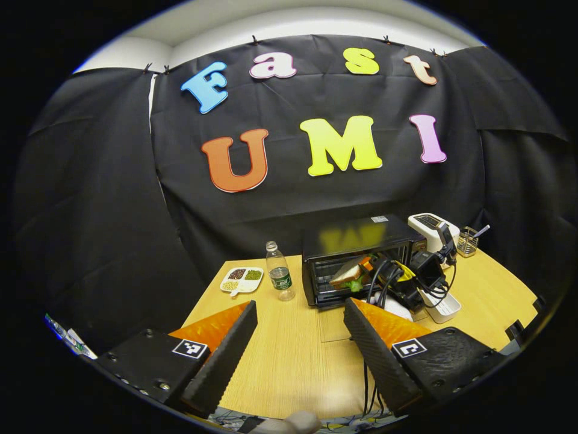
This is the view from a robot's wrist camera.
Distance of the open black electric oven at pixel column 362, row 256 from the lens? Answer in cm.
41.3 centimeters
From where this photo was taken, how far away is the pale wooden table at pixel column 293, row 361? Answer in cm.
30.9 centimeters
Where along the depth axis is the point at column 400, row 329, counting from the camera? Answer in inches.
3.3 inches
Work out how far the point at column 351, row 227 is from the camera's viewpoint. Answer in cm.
55.2 centimeters
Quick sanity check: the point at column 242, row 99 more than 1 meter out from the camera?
no
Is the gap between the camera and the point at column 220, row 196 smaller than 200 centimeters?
yes
